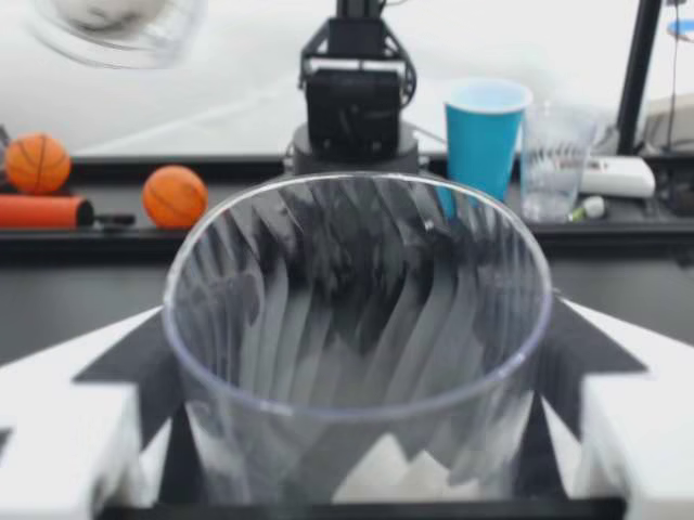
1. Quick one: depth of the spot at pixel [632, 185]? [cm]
75.0 cm
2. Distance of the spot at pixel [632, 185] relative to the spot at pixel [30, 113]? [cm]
69.0 cm
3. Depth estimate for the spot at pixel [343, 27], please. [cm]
56.2 cm
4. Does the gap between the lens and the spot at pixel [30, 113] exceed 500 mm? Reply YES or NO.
YES
